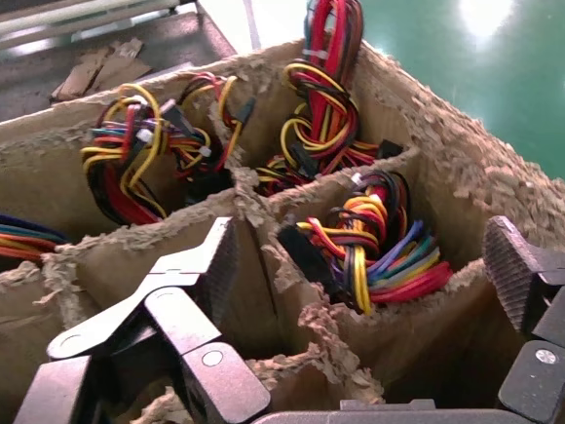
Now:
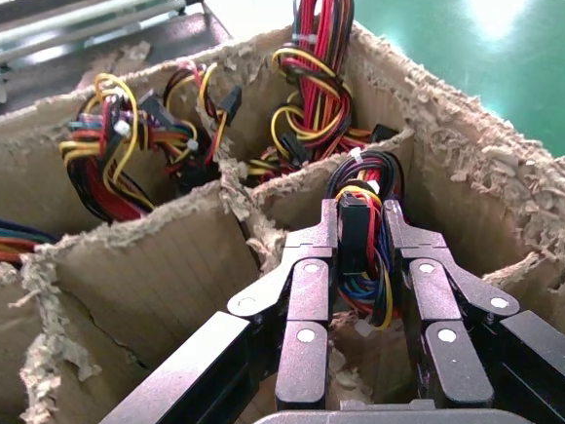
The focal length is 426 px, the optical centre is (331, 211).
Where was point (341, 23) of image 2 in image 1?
[351, 42]
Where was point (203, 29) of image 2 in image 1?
[195, 29]
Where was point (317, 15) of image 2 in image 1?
[327, 31]
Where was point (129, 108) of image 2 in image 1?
[150, 116]
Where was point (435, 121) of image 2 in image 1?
[441, 140]
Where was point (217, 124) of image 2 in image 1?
[231, 133]
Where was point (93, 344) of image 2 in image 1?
hidden
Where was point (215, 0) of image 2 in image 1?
[210, 1]
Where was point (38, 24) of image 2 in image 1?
[31, 18]
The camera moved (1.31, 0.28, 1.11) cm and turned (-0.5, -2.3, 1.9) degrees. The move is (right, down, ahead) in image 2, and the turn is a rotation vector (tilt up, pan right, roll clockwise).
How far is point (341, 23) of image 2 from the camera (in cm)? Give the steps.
In image 1: (351, 42)
Lens distortion: small
Corrected for the turn = (351, 42) rotated by (0.5, 2.3, -1.9) degrees = (363, 36)
Shift in x = 363 - 341 = 22 px
Pixels from centre = 363 - 331 = 32 px
Depth = (focal length * move right - pixels from centre * move ahead) / shift = (426 * 1.31 - 32 * 1.11) / 22 = (558.06 - 35.52) / 22 = 522.54 / 22 = 23.8 cm
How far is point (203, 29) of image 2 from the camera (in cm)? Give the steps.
In image 1: (195, 29)
Lens distortion: small
Corrected for the turn = (195, 29) rotated by (0.5, 2.3, -1.9) degrees = (207, 31)
Shift in x = 207 - 203 = 4 px, too small to triangulate
Depth by eye ≈ 141.9 cm
